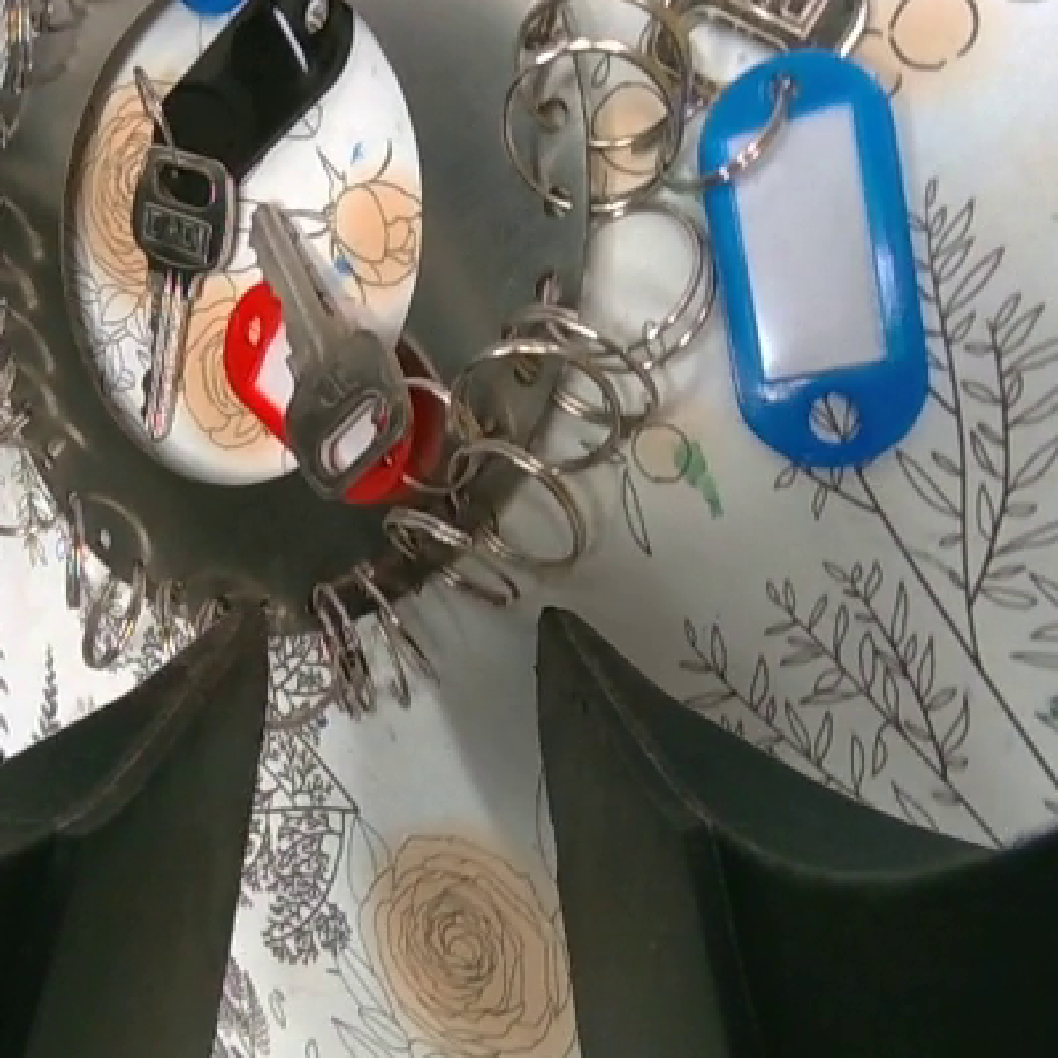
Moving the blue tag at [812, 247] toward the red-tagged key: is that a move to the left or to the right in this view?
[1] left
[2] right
1
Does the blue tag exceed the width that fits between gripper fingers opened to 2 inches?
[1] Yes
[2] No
2
